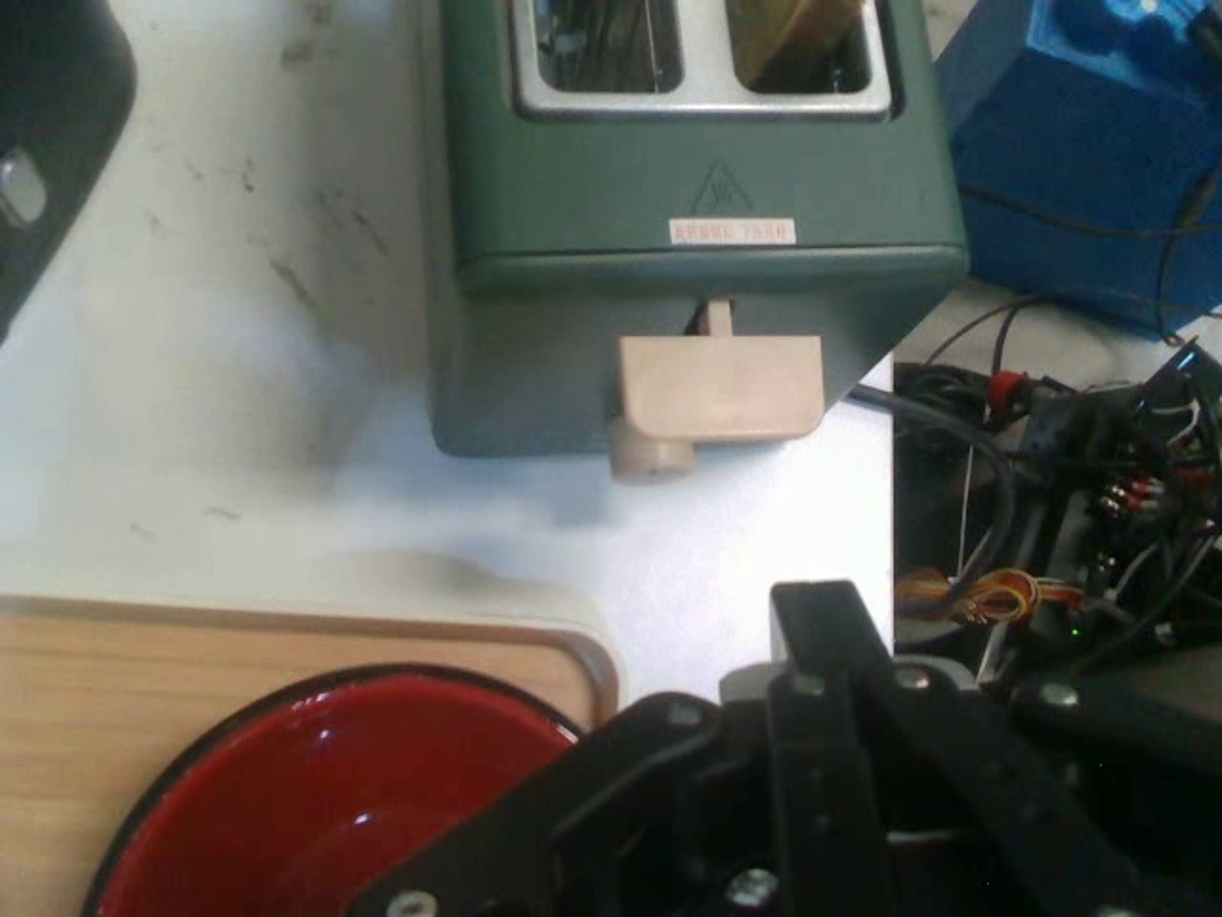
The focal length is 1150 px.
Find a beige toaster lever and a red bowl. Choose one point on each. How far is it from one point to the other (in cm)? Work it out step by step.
Beige toaster lever: pixel (711, 386), depth ≈ 27.5 cm
Red bowl: pixel (337, 774), depth ≈ 33.8 cm
Difference in the image plane ≈ 15.1 cm
Depth difference = 33.8 - 27.5 = 6.3 cm
Straight-line distance = √(difference in the image plane² + depth difference²) = √(15.1² + 6.3²) = 16.4 cm
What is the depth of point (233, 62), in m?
0.438
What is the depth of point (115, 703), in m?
0.365
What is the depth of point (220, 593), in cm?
38.3
